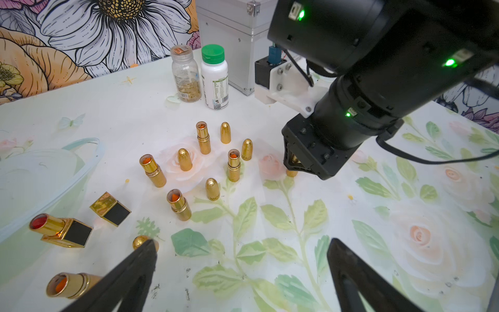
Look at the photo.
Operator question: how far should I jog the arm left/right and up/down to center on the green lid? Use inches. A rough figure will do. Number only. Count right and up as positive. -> -2, 4
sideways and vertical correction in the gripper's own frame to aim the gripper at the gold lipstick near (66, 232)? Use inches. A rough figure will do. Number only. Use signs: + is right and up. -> -8, -3
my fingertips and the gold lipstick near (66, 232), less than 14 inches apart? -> yes
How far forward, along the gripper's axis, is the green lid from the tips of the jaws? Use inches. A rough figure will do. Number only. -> 11
